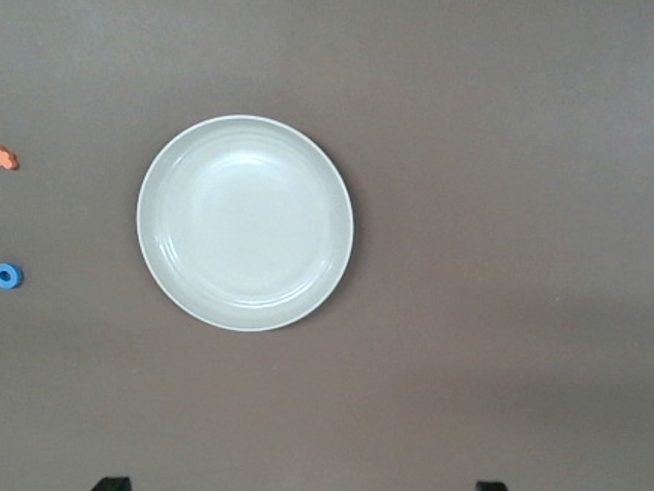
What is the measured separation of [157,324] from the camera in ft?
1.93

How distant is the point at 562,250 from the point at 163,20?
1.380 feet

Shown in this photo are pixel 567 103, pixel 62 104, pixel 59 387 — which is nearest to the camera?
pixel 567 103

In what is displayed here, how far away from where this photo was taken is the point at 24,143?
1.854ft

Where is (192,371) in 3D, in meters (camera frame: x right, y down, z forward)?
(-0.137, 0.129, 0.593)

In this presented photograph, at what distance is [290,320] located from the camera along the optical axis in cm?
55.5

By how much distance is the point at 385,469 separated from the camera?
594 millimetres

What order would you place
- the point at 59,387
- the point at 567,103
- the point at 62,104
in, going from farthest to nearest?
the point at 59,387, the point at 62,104, the point at 567,103

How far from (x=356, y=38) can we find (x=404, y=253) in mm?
198

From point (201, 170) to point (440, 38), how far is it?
0.24 m

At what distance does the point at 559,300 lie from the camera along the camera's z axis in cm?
55.0

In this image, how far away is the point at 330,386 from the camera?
1.913 feet

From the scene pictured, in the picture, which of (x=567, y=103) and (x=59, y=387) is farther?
(x=59, y=387)

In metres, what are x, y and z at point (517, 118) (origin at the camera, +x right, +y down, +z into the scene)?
(0.171, -0.114, 0.525)

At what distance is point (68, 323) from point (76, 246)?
8.1 centimetres

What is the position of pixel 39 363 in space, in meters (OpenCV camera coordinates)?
(-0.297, 0.123, 0.605)

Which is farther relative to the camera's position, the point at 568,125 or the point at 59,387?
the point at 59,387

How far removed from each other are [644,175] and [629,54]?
0.11 m

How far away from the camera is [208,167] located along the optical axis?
0.55 m

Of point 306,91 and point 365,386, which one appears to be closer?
point 306,91

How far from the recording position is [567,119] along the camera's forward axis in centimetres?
52.2

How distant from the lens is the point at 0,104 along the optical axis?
56.0 cm

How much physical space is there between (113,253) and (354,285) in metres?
0.24
